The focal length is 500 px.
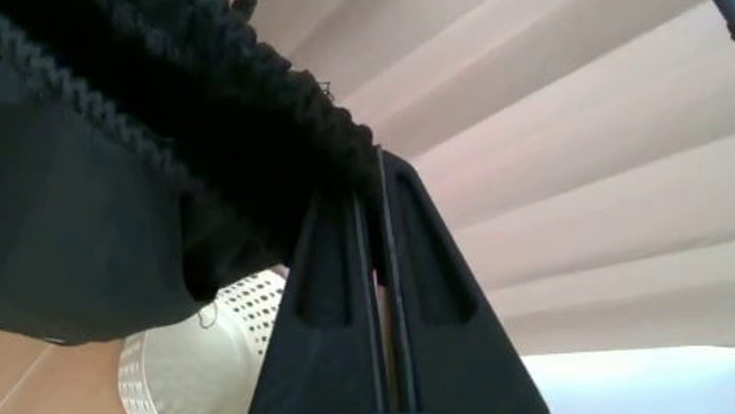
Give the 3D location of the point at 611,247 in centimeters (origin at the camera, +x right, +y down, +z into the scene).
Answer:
(41.2, 6.7, 89.3)

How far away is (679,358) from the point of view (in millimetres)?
961

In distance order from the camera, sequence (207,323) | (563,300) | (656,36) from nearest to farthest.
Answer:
(656,36) < (563,300) < (207,323)

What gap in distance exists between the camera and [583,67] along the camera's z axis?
0.680m

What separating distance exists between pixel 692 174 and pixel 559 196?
7.41 inches

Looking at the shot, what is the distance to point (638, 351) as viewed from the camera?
3.378 feet

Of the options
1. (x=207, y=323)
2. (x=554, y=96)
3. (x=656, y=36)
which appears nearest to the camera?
(x=656, y=36)

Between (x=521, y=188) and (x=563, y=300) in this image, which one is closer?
(x=521, y=188)

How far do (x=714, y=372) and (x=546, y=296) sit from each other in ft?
0.957

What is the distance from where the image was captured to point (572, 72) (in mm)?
691

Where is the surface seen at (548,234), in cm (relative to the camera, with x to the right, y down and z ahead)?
(32.2, 4.9, 93.8)

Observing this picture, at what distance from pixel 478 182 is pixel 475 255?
0.711 feet

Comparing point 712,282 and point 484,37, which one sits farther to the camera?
point 712,282

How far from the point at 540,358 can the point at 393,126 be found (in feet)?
2.202

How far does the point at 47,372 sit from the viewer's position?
101.3 centimetres

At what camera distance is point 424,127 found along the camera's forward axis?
876 mm

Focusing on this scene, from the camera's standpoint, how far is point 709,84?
0.634 meters

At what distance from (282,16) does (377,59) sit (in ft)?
0.594

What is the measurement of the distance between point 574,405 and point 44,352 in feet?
3.608

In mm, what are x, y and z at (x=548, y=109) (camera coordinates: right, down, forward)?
(260, -142, 749)

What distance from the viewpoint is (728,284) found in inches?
33.60

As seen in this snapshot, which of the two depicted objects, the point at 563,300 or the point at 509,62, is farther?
the point at 563,300

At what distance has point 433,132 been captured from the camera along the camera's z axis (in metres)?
0.875
